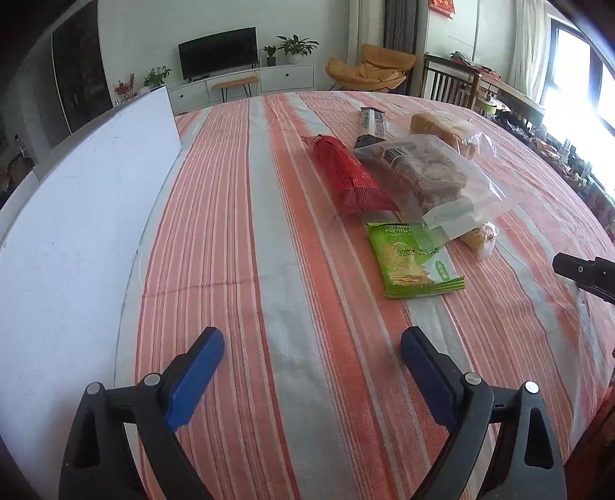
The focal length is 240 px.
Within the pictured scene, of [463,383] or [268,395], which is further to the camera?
[268,395]

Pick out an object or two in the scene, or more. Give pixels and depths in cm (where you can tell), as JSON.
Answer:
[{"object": "dark bar", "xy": [371, 123], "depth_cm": 26.6}, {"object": "bagged bread loaf", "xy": [442, 129], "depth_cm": 20.2}, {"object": "box", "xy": [77, 215]}, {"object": "red packet", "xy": [346, 175], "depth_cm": 16.4}, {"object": "small yellow packet", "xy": [481, 239], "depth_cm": 13.9}, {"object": "green cracker packet", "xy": [411, 257], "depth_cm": 13.7}]

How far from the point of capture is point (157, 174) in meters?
0.196

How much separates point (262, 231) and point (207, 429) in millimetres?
130

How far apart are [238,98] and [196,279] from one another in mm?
2692

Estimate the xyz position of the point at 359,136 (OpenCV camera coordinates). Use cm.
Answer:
(5.7, -14.9, 24.4)

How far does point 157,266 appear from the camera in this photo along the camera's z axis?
0.146 metres

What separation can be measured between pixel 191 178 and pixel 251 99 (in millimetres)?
333

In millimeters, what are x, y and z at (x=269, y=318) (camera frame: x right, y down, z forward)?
(-22, 29, 124)

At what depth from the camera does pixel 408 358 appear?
0.099 metres

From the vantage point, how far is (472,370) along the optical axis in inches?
3.92

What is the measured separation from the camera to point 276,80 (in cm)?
198.4

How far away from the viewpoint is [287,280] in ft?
0.456

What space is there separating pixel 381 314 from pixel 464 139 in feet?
0.739

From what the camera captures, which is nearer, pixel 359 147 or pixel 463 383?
pixel 463 383

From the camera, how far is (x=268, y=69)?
73.12 inches

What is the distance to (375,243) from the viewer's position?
14.7 centimetres

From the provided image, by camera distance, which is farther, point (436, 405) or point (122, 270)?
point (122, 270)
